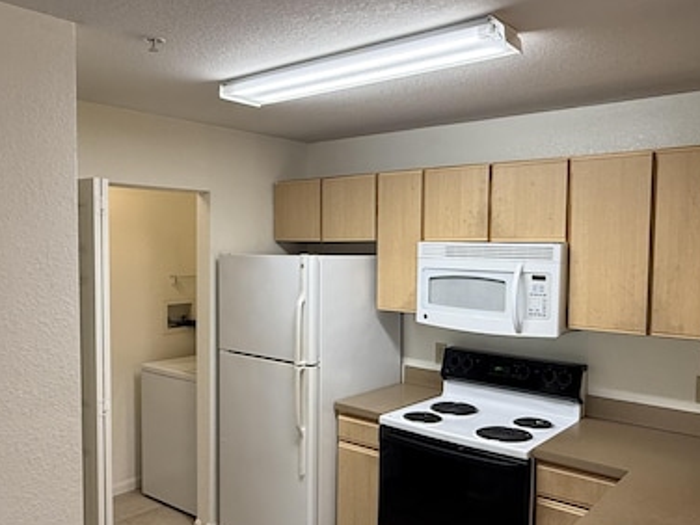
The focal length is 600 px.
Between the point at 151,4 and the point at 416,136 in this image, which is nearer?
the point at 151,4

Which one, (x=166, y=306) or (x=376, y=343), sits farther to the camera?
(x=166, y=306)

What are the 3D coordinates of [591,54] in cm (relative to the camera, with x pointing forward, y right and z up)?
(209, 84, 72)

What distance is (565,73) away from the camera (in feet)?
7.60

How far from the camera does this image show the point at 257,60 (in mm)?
2232

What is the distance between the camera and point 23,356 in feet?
5.88

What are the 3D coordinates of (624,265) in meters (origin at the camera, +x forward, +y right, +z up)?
(2.46, 1.13, -0.01)

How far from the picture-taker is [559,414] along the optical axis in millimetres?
2808

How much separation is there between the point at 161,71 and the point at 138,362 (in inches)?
98.2

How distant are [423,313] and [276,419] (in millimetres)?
966

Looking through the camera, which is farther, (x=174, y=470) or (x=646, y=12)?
(x=174, y=470)

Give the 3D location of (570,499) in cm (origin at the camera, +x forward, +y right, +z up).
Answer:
(229, 86, -92)

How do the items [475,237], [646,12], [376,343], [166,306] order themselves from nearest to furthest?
1. [646,12]
2. [475,237]
3. [376,343]
4. [166,306]

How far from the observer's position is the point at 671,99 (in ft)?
8.57

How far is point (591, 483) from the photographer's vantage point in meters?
2.24

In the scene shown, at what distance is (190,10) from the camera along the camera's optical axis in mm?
1757

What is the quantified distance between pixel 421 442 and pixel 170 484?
2053 millimetres

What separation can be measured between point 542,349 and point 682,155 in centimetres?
114

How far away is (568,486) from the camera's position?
229 centimetres

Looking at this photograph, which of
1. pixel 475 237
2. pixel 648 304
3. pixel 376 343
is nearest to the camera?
pixel 648 304

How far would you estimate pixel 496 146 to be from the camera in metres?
3.18

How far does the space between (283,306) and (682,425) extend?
6.37ft

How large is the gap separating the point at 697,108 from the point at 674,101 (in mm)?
97
